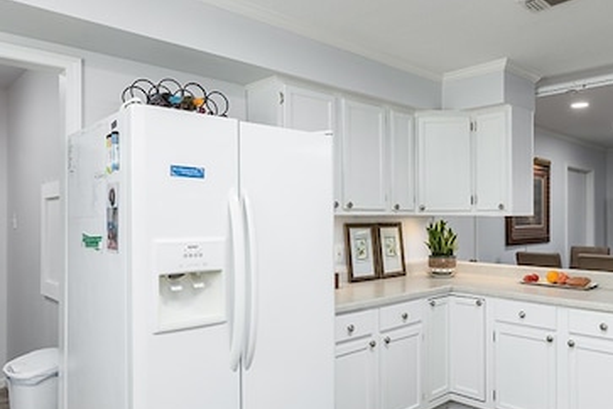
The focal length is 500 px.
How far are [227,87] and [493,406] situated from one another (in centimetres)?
254

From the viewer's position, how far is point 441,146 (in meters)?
3.68

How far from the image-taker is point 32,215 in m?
3.82

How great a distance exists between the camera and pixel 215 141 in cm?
195

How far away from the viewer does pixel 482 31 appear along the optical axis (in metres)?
2.91

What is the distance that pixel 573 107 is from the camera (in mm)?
4620

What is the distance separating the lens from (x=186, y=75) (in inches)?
114

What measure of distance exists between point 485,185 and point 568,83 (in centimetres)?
105

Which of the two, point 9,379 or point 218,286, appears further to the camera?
point 9,379

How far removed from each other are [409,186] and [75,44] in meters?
2.21

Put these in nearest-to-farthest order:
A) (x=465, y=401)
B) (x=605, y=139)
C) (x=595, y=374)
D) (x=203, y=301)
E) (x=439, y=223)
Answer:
(x=203, y=301), (x=595, y=374), (x=465, y=401), (x=439, y=223), (x=605, y=139)

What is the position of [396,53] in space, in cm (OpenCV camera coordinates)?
(62, -101, 337)

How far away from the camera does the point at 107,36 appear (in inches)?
94.9

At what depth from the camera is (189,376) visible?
6.12 ft

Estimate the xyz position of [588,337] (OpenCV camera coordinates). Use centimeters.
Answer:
(153, 72, 254)

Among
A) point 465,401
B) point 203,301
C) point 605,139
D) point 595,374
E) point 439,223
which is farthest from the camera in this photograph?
point 605,139

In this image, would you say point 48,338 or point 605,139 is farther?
point 605,139

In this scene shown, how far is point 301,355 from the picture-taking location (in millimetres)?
2161

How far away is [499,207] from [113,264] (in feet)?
8.62

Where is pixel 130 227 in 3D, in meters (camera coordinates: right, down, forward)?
(-0.58, 0.08, 1.78)

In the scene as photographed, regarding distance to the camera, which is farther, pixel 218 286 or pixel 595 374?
pixel 595 374

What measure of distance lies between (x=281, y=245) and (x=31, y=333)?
2.58 meters

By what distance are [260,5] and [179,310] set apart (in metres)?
1.64
